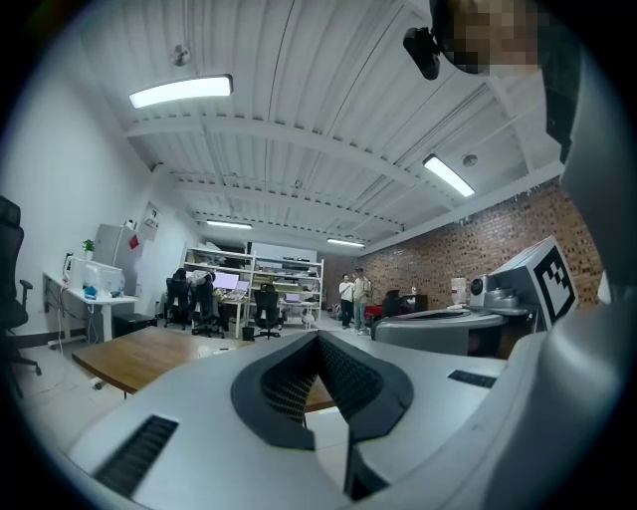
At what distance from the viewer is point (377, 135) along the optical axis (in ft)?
4.922

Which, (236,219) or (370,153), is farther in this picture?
(236,219)

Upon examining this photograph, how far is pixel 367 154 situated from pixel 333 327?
4.162 m

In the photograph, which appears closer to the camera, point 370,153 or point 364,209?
point 370,153

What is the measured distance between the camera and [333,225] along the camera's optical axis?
4.130 meters

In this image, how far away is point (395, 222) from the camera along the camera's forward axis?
3.665 metres

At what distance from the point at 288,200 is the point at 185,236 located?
2925 mm

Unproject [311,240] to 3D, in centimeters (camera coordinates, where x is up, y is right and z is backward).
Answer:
(39.3, -20.1, -476.0)

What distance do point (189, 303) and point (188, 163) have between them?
8.591ft

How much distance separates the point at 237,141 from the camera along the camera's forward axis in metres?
1.631

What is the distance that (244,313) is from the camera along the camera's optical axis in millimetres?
3324

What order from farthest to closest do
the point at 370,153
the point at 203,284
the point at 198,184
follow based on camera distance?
the point at 198,184 → the point at 203,284 → the point at 370,153

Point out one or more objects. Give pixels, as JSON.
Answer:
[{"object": "table", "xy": [130, 355]}]

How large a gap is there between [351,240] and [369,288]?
1.693 metres

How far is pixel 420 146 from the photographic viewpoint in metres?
1.503

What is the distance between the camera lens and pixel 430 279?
2.716 m

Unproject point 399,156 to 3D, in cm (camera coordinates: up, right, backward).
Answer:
(135.2, 115.7, -175.0)

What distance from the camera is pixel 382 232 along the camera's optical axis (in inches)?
169.38
